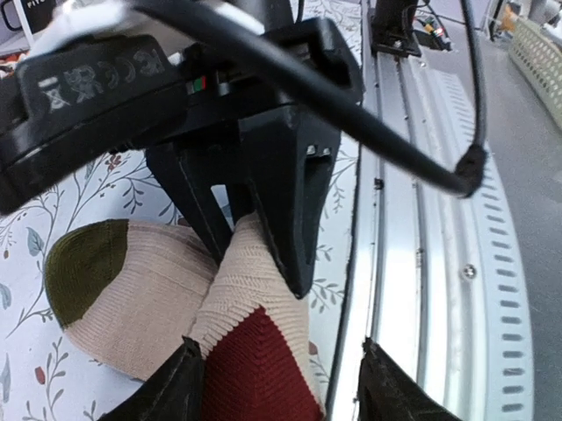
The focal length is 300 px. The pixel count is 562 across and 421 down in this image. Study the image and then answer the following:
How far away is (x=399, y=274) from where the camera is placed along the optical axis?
16.1cm

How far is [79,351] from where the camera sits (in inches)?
5.00

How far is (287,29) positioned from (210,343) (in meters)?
0.11

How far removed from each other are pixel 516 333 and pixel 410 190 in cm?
12.3

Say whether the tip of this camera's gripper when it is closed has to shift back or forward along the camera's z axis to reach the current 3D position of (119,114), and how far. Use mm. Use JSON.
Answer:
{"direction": "back", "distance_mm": 47}

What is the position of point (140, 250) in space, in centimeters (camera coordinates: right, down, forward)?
(-7.2, 2.3, 14.4)

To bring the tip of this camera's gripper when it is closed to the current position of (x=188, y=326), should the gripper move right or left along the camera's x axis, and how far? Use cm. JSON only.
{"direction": "left", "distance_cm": 4.3}

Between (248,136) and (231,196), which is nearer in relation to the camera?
(248,136)

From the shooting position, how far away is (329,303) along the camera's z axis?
0.15m

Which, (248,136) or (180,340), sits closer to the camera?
(248,136)

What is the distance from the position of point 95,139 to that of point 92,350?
120 millimetres

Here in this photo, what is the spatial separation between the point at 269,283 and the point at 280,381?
0.04 meters

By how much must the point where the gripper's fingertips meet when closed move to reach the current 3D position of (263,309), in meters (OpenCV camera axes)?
(-0.006, -0.015, 0.009)

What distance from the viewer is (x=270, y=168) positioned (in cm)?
9.7

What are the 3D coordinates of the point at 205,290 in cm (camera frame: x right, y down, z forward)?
(-3.6, 4.1, 14.0)

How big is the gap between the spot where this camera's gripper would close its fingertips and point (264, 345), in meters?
0.007

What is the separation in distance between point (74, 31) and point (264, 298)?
0.320ft

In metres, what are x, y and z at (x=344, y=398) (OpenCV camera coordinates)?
(0.032, 0.093, 0.122)

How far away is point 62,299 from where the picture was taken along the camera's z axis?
0.12 metres

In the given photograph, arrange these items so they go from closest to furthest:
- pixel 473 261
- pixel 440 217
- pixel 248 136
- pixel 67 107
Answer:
pixel 67 107 < pixel 248 136 < pixel 473 261 < pixel 440 217

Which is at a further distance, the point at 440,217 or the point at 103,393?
the point at 440,217

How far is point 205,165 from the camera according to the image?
0.404 feet

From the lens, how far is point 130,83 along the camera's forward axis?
49mm

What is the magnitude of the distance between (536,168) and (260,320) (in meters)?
0.30

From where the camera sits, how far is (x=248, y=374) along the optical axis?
87mm

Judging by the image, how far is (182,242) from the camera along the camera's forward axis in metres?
0.15

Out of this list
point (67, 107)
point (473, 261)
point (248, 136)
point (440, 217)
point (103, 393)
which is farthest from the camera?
point (440, 217)
